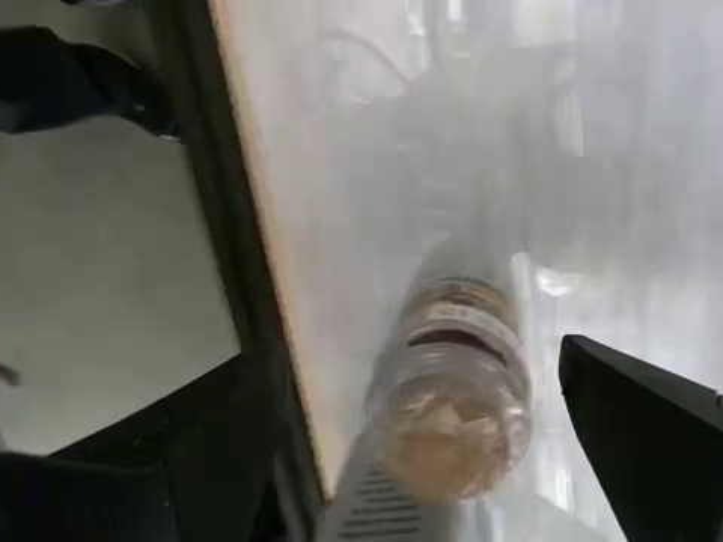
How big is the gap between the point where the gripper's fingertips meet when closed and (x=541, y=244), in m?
0.061

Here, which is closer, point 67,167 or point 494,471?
point 494,471

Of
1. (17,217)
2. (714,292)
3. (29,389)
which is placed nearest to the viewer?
(714,292)

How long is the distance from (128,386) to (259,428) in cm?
137.9

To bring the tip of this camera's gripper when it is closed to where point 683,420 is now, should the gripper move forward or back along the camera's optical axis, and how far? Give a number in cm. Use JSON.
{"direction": "back", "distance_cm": 4.2}

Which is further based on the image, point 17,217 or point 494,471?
point 17,217

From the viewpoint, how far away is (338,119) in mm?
149

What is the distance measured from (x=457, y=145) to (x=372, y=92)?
0.096 feet

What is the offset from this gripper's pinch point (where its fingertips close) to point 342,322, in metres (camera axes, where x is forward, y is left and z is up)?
(0.063, 0.022, 0.001)

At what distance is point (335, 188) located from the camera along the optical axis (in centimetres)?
15.6

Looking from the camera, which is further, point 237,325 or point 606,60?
point 237,325

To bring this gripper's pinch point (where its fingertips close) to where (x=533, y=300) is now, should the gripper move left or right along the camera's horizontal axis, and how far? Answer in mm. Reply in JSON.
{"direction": "right", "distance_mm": 39}

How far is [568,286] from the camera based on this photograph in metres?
0.148

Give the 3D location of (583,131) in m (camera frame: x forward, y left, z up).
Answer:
(0.133, -0.062, 0.039)

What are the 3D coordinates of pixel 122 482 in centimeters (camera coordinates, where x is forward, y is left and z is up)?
(5.1, 2.5, -2.2)

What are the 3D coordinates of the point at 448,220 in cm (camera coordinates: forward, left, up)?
(15.1, -2.7, 1.6)

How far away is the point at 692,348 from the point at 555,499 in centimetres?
7.3

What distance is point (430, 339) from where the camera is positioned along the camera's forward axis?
0.123m

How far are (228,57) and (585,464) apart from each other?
0.179m

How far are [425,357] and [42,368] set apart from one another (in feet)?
5.055

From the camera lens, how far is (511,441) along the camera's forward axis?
108 mm

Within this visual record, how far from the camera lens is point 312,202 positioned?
159 mm

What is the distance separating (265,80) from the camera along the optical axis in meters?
0.150

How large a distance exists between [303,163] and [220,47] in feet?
0.139

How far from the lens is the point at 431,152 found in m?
0.145

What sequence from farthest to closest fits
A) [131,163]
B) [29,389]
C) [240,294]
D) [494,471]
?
[29,389], [131,163], [240,294], [494,471]

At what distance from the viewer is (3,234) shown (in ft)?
4.058
